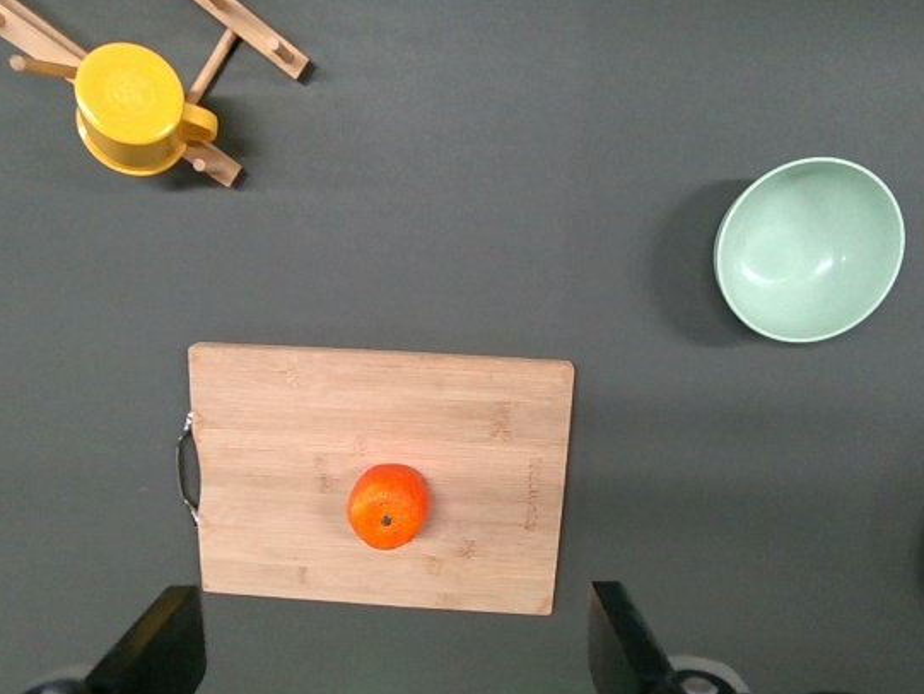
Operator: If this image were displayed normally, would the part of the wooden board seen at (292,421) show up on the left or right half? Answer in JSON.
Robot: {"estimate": "left"}
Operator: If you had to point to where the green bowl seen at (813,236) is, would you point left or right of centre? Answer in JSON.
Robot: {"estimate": "right"}
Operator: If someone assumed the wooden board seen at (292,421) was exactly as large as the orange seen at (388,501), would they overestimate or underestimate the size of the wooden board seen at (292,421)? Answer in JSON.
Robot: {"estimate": "underestimate"}
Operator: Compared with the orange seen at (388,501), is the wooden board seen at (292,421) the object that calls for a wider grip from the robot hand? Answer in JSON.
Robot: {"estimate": "yes"}
